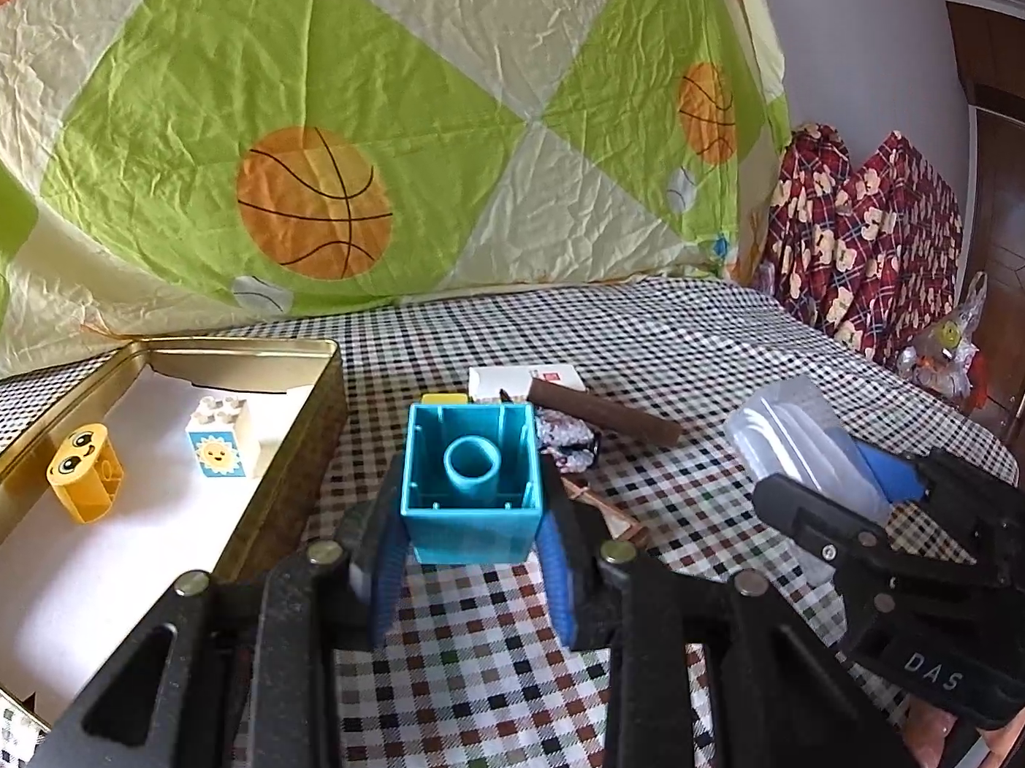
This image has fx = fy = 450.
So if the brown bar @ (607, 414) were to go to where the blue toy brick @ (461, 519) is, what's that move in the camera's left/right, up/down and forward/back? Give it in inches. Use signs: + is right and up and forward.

[-3.3, +0.0, -6.5]

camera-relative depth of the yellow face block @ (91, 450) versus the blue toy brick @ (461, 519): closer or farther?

farther

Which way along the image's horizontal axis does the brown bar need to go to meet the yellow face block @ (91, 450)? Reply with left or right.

left

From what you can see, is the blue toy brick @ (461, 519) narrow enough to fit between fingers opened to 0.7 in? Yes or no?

No

